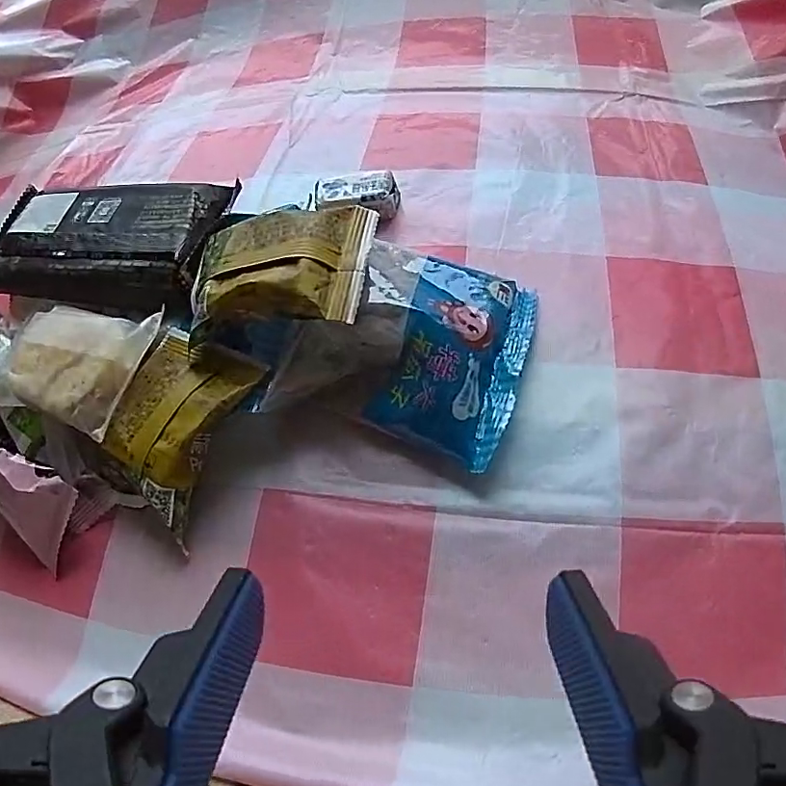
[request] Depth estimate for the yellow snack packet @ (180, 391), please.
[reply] around 18.3 cm
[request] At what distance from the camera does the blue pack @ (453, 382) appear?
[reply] around 17.7 cm
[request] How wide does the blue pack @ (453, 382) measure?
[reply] around 3.9 cm
